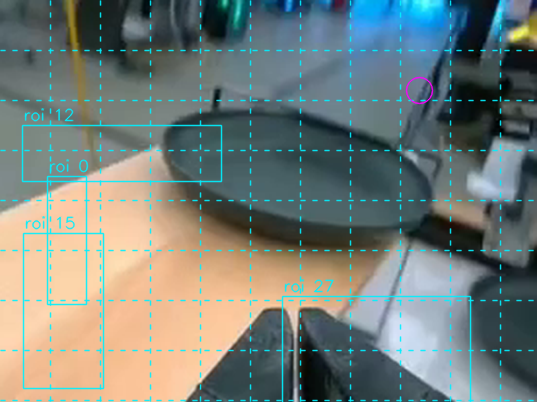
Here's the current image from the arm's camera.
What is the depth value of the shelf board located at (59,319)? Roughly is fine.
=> roughly 28 cm
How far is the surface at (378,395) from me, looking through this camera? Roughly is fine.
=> roughly 7 cm
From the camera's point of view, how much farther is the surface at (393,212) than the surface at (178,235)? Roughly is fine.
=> roughly 7 cm
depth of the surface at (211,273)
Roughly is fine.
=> roughly 34 cm
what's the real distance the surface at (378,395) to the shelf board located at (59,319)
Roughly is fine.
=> roughly 24 cm
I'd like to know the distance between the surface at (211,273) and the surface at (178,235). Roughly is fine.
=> roughly 4 cm
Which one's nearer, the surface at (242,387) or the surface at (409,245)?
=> the surface at (242,387)
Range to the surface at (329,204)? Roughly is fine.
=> roughly 44 cm
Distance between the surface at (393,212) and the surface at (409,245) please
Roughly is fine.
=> roughly 33 cm
